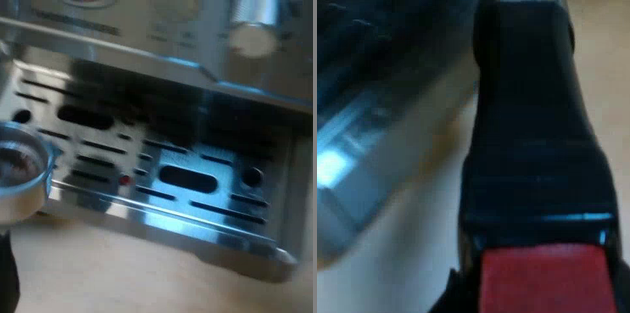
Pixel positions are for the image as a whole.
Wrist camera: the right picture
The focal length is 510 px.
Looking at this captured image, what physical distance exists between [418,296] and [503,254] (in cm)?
18.9

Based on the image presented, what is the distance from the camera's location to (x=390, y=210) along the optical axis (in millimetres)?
277

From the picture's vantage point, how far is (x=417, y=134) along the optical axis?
26.7 centimetres

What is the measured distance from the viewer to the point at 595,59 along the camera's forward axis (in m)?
0.339

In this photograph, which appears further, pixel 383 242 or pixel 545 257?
pixel 383 242

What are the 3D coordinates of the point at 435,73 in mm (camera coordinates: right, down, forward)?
(-18, -41, 261)

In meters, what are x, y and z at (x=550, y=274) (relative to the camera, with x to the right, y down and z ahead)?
(0.011, 0.017, 0.074)

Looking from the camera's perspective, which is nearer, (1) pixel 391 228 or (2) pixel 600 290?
(2) pixel 600 290

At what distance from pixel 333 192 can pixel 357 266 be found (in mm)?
52

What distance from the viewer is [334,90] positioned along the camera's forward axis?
0.799ft

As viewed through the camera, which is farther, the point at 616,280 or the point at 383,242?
the point at 383,242

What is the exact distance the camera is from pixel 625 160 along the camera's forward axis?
301mm

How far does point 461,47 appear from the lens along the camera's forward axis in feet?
0.888

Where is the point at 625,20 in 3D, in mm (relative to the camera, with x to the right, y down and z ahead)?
(107, -95, 358)

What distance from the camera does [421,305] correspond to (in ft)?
0.831

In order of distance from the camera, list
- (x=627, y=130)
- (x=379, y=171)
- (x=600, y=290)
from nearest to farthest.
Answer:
(x=600, y=290), (x=379, y=171), (x=627, y=130)

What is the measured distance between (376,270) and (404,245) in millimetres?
18

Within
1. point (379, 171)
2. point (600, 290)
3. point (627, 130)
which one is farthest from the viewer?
point (627, 130)

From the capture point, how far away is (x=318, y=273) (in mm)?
259

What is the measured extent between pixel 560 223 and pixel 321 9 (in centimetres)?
22.5

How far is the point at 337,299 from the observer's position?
0.253m

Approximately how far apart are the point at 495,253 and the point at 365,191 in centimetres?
18.0

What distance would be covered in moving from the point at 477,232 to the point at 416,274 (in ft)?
0.623
